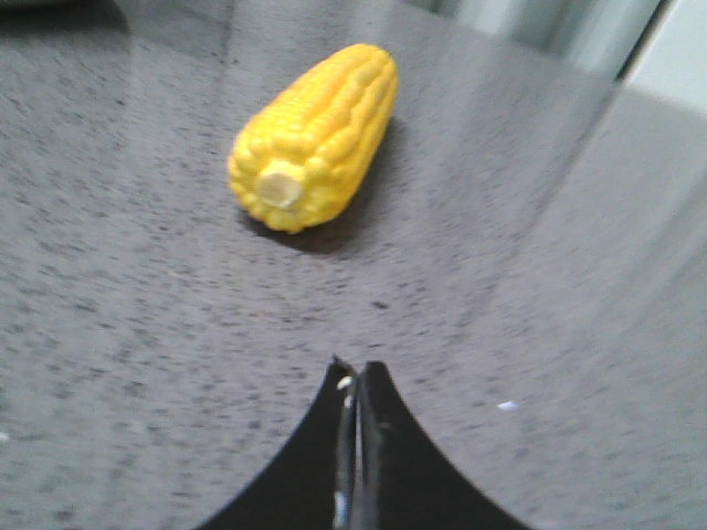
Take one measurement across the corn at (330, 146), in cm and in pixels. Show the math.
Real size ≈ 4.9 cm
Endpoints: (282, 91), (361, 181)
Apparent size = √((361 − 282)² + (181 − 91)²) = 120 px
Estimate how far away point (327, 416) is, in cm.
8.9
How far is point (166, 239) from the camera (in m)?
0.196
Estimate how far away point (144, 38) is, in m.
0.330
